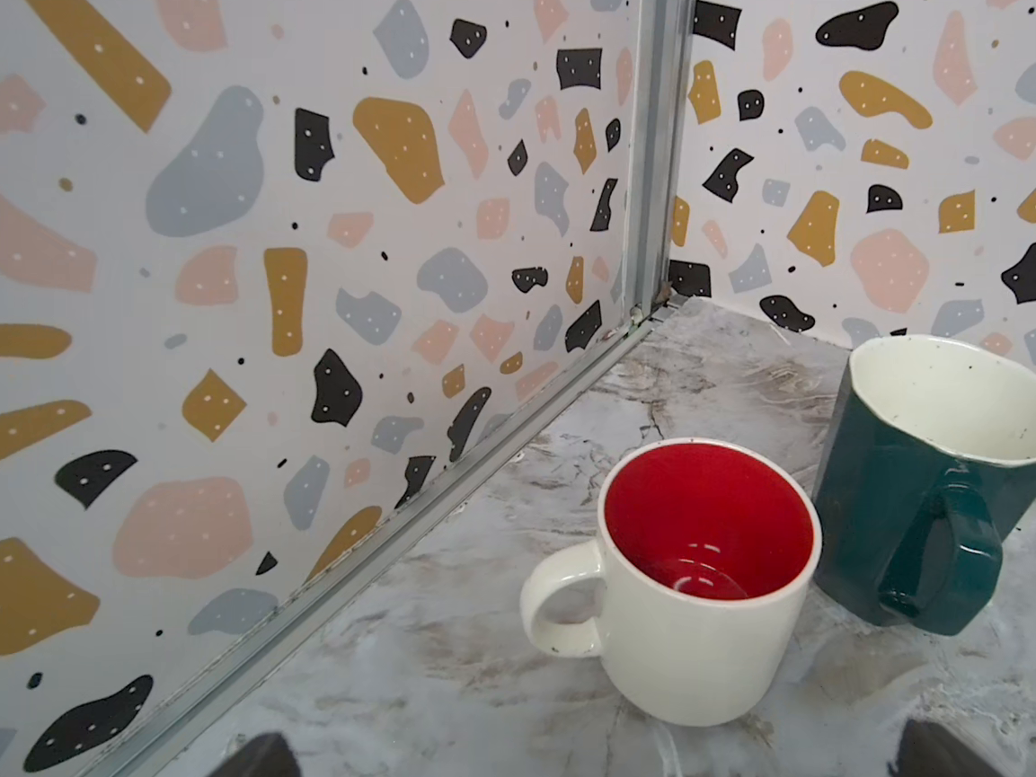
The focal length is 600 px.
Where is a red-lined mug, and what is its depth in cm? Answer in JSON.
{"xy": [704, 551], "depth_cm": 28.5}
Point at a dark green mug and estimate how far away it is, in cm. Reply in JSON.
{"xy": [968, 472], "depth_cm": 21.4}
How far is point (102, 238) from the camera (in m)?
0.22
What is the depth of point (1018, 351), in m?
0.44
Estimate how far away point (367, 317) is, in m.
0.33
